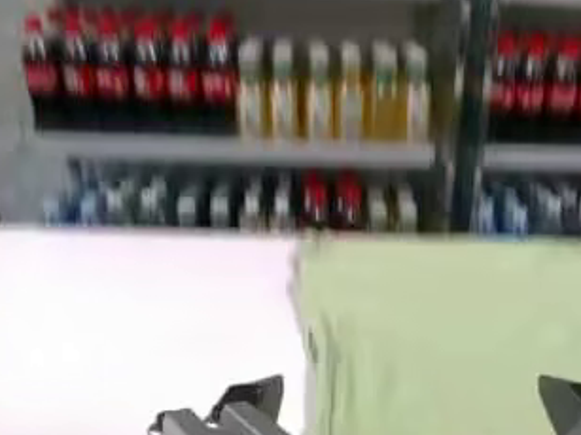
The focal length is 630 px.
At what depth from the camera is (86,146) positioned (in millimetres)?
1325

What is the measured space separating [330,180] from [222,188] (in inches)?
9.45

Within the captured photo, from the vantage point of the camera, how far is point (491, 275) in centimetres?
48.6

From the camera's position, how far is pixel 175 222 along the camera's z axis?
1390 mm

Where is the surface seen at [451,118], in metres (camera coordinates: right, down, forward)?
(0.335, -0.205, 1.265)

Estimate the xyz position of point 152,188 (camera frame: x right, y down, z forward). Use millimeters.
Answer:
(-291, -62, 1405)

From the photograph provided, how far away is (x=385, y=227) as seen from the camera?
137.6 cm

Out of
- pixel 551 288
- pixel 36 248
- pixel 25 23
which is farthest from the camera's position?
pixel 25 23

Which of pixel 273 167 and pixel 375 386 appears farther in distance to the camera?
pixel 273 167

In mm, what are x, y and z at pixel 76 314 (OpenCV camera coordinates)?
(-145, 68, 451)

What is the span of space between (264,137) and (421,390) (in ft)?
3.385

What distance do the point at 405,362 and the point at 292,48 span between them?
104.3 cm

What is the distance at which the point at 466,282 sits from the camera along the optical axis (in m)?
0.478

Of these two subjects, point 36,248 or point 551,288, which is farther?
point 36,248

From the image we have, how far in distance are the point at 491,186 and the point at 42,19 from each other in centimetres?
99.6

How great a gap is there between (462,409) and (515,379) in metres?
0.049

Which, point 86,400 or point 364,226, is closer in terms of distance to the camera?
point 86,400

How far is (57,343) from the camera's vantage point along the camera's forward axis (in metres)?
0.422

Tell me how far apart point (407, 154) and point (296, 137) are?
24.3 cm

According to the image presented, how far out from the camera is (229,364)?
1.302 feet

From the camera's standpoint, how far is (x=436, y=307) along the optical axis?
17.59 inches

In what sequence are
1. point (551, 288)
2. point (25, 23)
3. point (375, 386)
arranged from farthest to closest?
point (25, 23)
point (551, 288)
point (375, 386)

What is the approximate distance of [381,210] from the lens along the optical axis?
1372 millimetres
